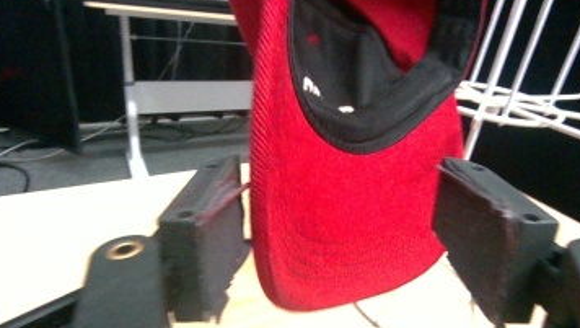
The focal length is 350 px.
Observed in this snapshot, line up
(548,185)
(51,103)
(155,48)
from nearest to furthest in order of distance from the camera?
(548,185) → (51,103) → (155,48)

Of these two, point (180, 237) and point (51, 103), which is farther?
point (51, 103)

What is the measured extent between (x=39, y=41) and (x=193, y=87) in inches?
22.64

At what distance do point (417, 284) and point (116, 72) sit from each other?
1.862 metres

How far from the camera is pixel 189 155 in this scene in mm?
1800

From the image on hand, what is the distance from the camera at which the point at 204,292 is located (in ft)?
0.243

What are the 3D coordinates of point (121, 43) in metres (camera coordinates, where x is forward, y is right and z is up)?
(1.344, -0.622, 0.445)

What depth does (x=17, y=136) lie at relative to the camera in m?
1.762

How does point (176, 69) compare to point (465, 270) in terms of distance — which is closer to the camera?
point (465, 270)

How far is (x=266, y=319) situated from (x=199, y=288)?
255mm

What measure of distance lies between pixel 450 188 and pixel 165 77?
1.833 meters

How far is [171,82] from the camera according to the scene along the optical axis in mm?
1606

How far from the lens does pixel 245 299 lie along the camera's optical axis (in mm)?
321

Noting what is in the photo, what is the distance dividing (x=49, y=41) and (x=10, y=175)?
1.940ft

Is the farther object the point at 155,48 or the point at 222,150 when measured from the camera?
the point at 222,150

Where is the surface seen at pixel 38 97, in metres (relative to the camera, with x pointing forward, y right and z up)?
(1.438, -0.987, 0.262)

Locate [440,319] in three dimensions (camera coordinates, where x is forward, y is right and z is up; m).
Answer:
(0.322, 0.142, -0.146)

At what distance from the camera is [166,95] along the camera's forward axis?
163.4cm

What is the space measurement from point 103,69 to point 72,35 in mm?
188

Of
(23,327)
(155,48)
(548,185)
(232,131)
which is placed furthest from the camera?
(232,131)

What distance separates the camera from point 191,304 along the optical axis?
0.075 m

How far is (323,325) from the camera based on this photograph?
0.302 metres

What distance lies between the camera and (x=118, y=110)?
191.0 cm
